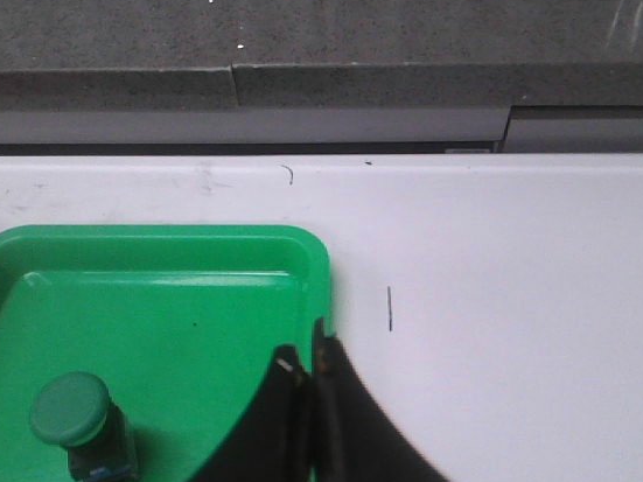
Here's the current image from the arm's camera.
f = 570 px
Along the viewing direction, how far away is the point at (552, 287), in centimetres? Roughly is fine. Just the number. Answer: 41
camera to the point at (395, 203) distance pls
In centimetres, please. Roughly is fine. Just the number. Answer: 47
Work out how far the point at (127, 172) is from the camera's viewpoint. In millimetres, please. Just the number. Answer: 510
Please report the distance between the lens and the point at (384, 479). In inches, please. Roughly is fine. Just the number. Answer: 3
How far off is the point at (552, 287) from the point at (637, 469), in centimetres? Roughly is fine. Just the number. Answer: 13
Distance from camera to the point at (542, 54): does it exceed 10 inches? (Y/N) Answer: Y
